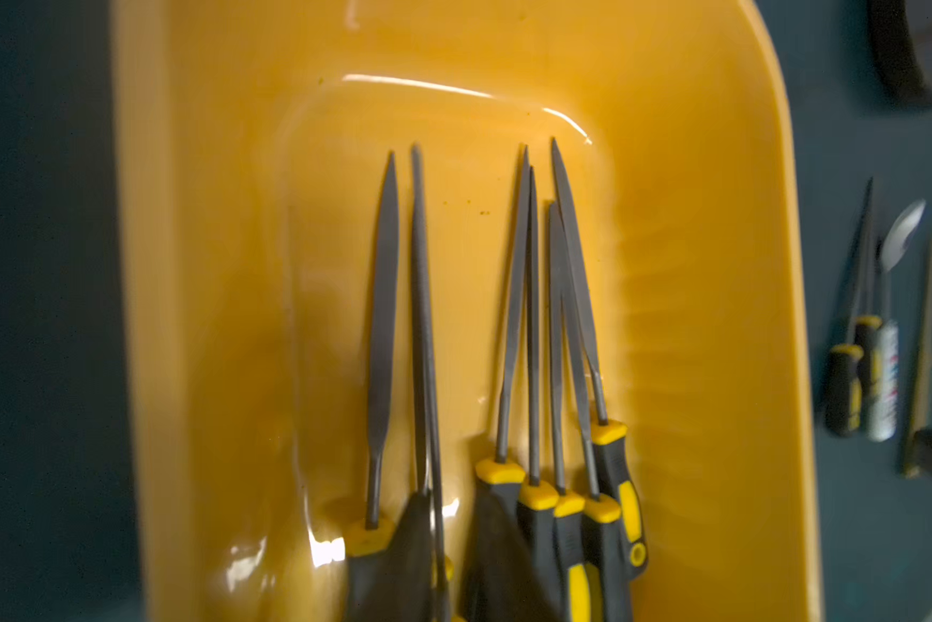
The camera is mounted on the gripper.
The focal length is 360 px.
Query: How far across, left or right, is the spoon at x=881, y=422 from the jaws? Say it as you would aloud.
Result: thirty-two centimetres right
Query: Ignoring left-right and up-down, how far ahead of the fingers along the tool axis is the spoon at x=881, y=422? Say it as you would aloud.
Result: fourteen centimetres
